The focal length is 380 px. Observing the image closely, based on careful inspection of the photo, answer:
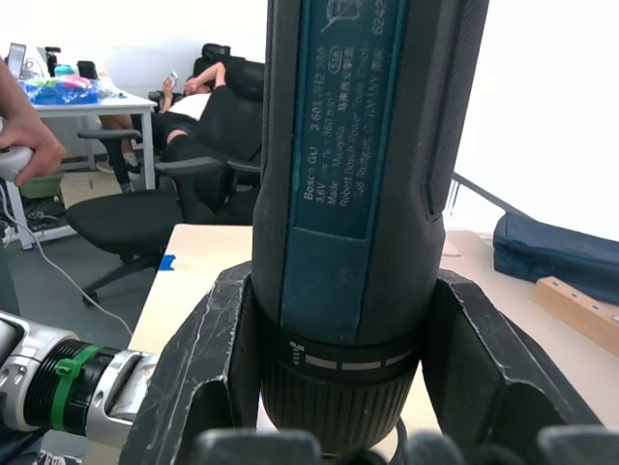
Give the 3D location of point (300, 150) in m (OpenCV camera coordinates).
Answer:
(-0.002, -0.013, 0.061)

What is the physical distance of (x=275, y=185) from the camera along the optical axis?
0.211ft

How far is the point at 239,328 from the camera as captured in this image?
0.210 ft

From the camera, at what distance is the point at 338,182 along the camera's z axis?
0.198ft

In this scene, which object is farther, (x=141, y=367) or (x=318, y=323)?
(x=141, y=367)

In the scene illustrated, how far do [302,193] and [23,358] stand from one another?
0.881 ft

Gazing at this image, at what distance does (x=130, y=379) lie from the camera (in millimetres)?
252

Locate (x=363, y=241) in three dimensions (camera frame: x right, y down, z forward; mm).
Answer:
(8, 2, 62)

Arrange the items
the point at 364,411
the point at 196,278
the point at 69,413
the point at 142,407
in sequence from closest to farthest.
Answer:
1. the point at 142,407
2. the point at 364,411
3. the point at 69,413
4. the point at 196,278

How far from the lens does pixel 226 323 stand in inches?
2.50

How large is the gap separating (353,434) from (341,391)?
0.01 meters

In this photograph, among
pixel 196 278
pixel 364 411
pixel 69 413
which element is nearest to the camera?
pixel 364 411

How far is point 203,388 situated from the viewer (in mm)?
56

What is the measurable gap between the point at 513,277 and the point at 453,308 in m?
0.60

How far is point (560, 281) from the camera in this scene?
0.53m

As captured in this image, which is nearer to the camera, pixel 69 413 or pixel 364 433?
pixel 364 433

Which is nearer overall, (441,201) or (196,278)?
(441,201)

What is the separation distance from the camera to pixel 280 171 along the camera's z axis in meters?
0.06

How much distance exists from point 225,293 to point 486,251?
0.69m

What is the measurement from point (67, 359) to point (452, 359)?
0.860 ft

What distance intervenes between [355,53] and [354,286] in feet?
0.12

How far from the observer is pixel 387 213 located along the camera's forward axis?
0.06 meters

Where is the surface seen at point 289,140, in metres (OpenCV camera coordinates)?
(-0.003, -0.015, 0.061)
